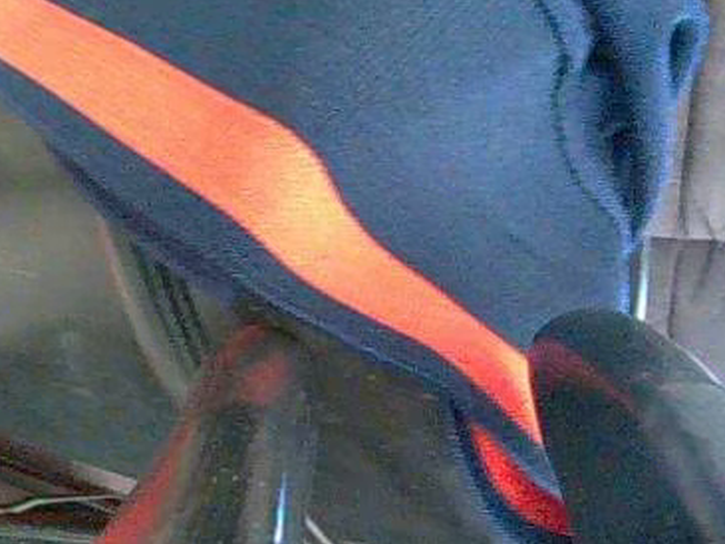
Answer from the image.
[INFO] camera depth of point (x=130, y=507): 6.7 centimetres.
[INFO] camera depth of point (x=408, y=24): 11.1 centimetres.
[INFO] point (x=434, y=372) camera range: 10.5 centimetres.
[INFO] point-to-point distance point (x=408, y=24)–point (x=130, y=507): 7.4 centimetres.
[INFO] point (x=187, y=86) camera depth: 11.0 centimetres.
[INFO] real distance point (x=390, y=122) to point (x=434, y=372): 3.4 centimetres.
[INFO] range to point (x=185, y=22): 11.5 centimetres.
[INFO] point (x=350, y=302) depth value: 10.2 centimetres.
